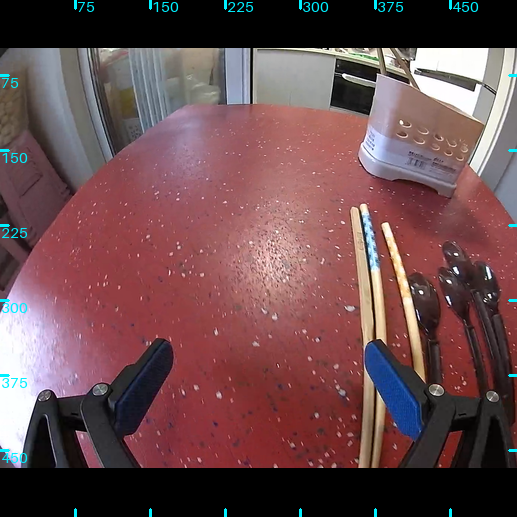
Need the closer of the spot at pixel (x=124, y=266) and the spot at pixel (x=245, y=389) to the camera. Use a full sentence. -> Comparing the spot at pixel (x=124, y=266) and the spot at pixel (x=245, y=389), the smaller distance from the camera belongs to the spot at pixel (x=245, y=389).
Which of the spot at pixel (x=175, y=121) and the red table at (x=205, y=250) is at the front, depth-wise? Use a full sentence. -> Comparing the spot at pixel (x=175, y=121) and the red table at (x=205, y=250), the smaller distance from the camera belongs to the red table at (x=205, y=250).
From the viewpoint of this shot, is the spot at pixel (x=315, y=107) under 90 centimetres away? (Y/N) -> N.
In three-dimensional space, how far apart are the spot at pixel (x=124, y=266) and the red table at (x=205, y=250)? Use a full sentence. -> Measured in 3D, the distance from the spot at pixel (x=124, y=266) to the red table at (x=205, y=250) is 7.2 centimetres.
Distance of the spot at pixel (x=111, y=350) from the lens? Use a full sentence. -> From the viewpoint of this photo, the spot at pixel (x=111, y=350) is 12.5 centimetres away.
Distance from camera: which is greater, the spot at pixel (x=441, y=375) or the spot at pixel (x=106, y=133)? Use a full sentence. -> Of the two, the spot at pixel (x=441, y=375) and the spot at pixel (x=106, y=133), the farther is the spot at pixel (x=106, y=133).
